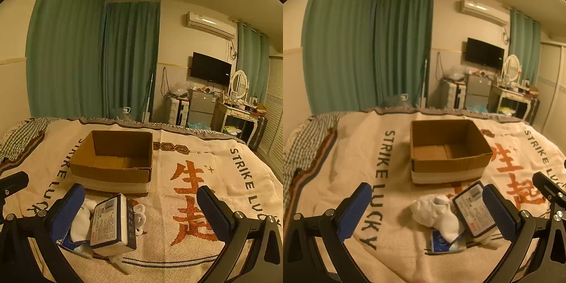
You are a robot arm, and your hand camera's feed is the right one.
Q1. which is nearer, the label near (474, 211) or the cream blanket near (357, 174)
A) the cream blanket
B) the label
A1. B) the label

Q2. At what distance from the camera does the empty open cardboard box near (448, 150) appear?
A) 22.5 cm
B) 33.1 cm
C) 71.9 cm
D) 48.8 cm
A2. D) 48.8 cm

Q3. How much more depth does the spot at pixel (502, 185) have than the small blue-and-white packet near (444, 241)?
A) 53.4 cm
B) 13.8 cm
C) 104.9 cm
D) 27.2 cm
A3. B) 13.8 cm

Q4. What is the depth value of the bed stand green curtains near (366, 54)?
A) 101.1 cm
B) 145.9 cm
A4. B) 145.9 cm

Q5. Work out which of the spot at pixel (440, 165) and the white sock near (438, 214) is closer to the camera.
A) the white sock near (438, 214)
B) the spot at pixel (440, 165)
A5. A) the white sock near (438, 214)

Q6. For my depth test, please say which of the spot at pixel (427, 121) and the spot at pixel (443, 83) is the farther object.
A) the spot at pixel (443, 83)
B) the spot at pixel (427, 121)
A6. A) the spot at pixel (443, 83)

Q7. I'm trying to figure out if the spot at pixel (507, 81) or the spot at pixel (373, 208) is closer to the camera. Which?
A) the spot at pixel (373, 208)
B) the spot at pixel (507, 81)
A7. A) the spot at pixel (373, 208)

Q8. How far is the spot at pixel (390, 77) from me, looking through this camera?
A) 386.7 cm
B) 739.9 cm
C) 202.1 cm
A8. C) 202.1 cm

